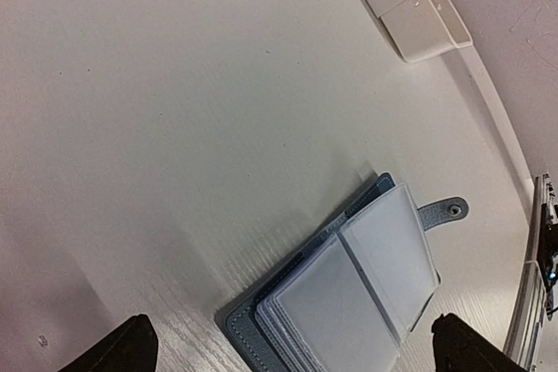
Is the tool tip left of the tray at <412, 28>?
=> yes
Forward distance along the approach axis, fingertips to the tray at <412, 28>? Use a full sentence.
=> The along-axis distance from the fingertips to the tray at <412, 28> works out to 28.0 centimetres.
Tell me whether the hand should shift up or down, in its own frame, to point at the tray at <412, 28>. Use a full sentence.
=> To aim directly at the tray at <412, 28>, the end effector must shift, in its own frame, up.
